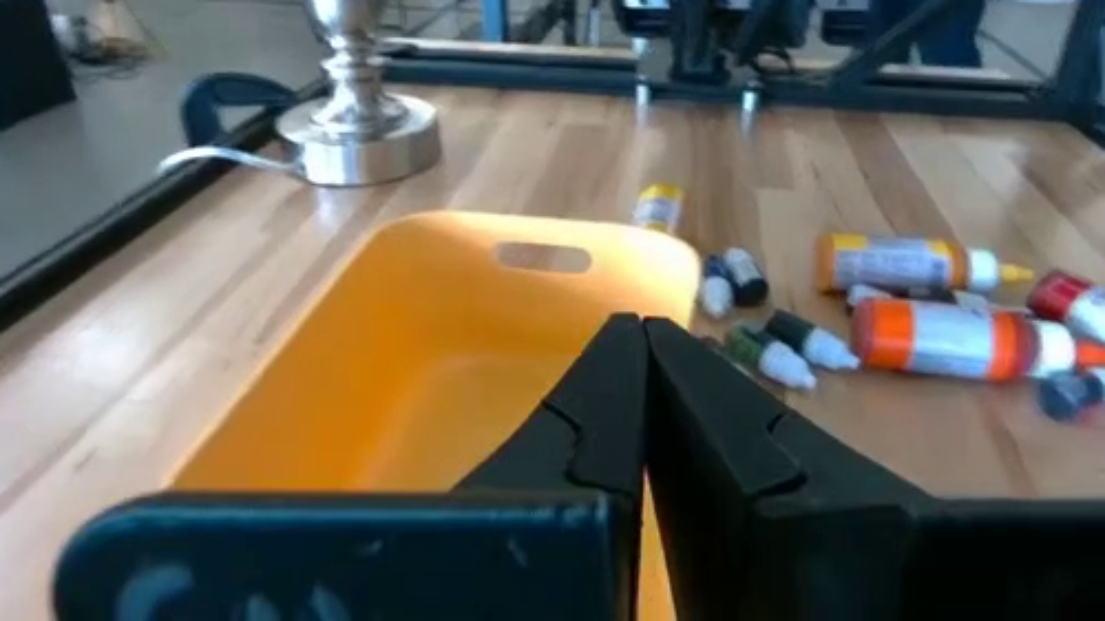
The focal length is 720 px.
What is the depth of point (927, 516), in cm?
3.6
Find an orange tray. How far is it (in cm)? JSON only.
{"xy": [427, 354], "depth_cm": 35.1}
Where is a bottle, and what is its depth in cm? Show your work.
Location: (893, 264)
Endpoints: (818, 262), (1019, 265)
Span in pixels = √((1019 − 818)² + (265 − 262)²) = 201 px
True span ≈ 11.8 cm
Distance = focal length × true span / span in pixels = 720 × 11.8 / 201 = 42.3 cm
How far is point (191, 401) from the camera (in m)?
0.337
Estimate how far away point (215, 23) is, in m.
4.722
